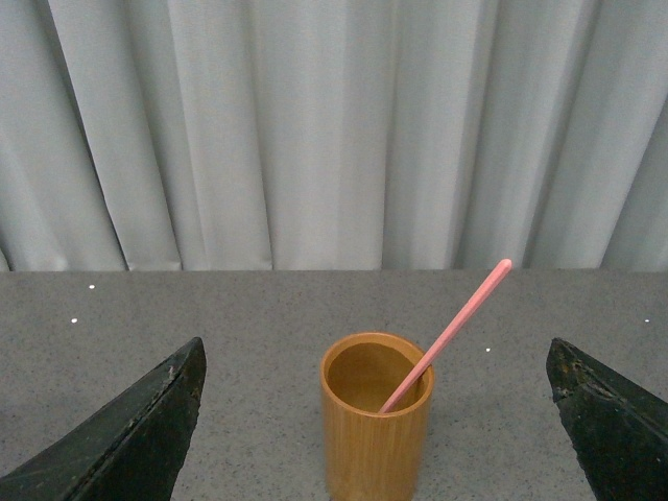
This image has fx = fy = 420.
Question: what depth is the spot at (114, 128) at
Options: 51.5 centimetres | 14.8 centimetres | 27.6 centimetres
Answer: 51.5 centimetres

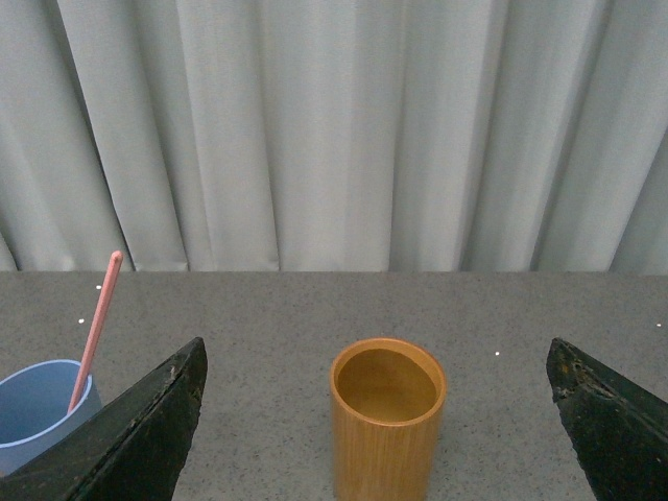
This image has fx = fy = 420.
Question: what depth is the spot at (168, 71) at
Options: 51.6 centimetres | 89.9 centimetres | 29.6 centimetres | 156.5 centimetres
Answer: 51.6 centimetres

